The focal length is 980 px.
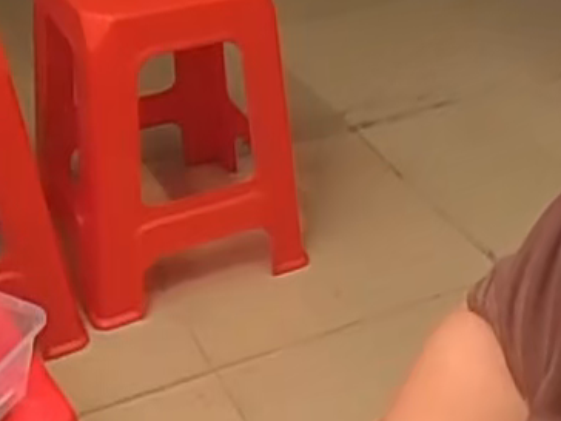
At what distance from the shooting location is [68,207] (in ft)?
4.69

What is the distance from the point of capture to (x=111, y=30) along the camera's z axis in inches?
49.43

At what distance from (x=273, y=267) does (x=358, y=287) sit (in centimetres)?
13.5

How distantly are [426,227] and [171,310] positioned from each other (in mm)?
475

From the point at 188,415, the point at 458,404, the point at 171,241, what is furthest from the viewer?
the point at 171,241

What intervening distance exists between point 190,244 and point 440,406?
1100 millimetres

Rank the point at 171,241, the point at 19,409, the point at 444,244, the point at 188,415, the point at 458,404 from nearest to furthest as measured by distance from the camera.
the point at 458,404 → the point at 19,409 → the point at 188,415 → the point at 171,241 → the point at 444,244

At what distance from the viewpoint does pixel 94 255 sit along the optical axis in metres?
1.48

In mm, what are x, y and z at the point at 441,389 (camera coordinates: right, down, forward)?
(63, 70, 386)

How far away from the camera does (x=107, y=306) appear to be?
152.8cm

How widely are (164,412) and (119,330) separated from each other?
0.16 m

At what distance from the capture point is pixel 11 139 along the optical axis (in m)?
1.26

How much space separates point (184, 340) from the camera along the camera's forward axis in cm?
136.4

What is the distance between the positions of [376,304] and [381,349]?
3.18 inches

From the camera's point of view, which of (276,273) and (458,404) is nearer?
(458,404)

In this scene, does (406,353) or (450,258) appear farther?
(450,258)

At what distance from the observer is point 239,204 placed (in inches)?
56.07

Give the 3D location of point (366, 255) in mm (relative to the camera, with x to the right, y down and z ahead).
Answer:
(134, 70, 1550)

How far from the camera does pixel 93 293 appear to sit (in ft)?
4.94

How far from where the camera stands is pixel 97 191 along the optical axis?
144.3 centimetres

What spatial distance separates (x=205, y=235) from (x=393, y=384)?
1.128 feet

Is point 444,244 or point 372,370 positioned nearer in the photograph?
point 372,370

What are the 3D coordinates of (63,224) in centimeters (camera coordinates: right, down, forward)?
(-31.4, 2.0, 143.1)
